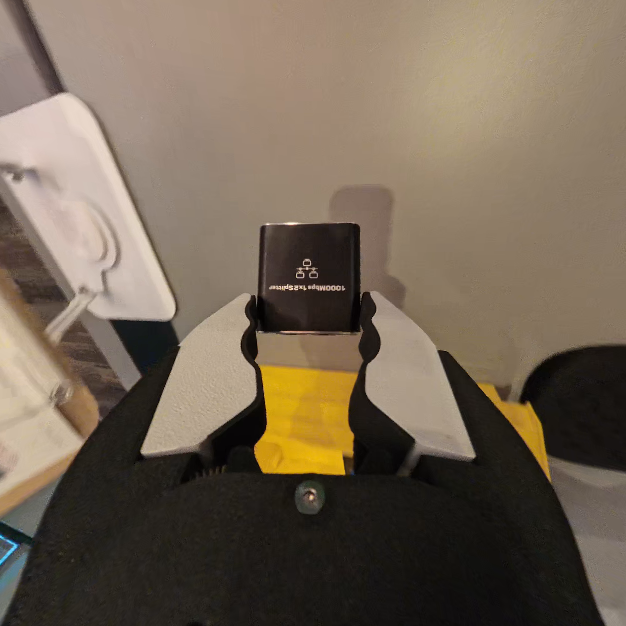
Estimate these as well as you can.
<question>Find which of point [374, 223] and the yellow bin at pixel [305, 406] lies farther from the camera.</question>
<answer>The yellow bin at pixel [305, 406]</answer>
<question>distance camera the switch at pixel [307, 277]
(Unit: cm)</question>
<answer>12.9cm</answer>
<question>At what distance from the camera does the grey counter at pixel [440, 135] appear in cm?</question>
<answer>17.2cm</answer>
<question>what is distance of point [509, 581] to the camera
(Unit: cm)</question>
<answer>4.0cm</answer>
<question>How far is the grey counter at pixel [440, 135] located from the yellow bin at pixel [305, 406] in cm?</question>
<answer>23.8cm</answer>
